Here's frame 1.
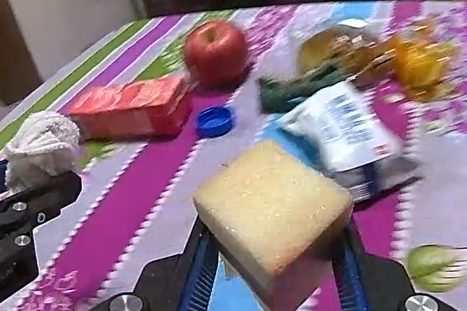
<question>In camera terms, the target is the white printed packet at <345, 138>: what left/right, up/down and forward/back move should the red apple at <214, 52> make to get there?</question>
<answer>0.119 m to the right, 0.085 m down, 0.152 m back</answer>
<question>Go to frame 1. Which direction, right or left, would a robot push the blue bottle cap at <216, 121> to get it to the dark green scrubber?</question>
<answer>right</answer>
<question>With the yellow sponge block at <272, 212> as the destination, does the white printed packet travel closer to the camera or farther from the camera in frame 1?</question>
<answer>closer</answer>
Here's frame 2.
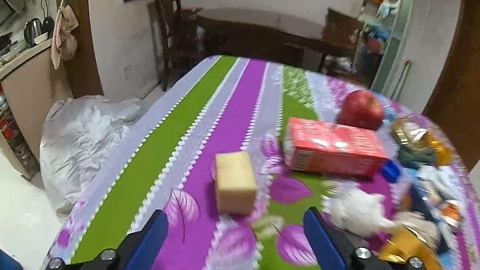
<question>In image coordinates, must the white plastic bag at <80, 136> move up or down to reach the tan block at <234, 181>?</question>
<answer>down</answer>
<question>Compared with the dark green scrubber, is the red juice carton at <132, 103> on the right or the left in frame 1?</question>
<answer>left</answer>
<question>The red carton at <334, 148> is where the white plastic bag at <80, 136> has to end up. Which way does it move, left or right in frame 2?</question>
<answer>right</answer>
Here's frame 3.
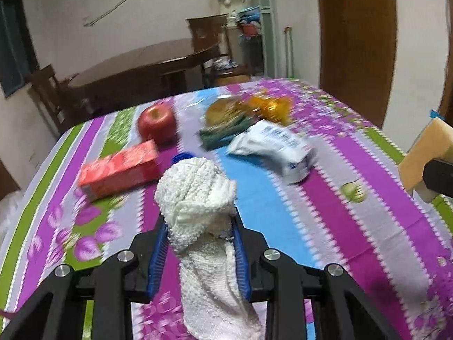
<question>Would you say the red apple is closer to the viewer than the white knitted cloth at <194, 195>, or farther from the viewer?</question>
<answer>farther</answer>
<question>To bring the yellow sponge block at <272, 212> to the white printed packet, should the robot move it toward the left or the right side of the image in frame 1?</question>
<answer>right</answer>
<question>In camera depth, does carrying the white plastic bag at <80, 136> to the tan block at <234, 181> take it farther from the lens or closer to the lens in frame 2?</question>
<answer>closer</answer>
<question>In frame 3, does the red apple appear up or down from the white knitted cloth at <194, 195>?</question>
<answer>up</answer>
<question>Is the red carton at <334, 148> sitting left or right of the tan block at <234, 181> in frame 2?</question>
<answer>right</answer>
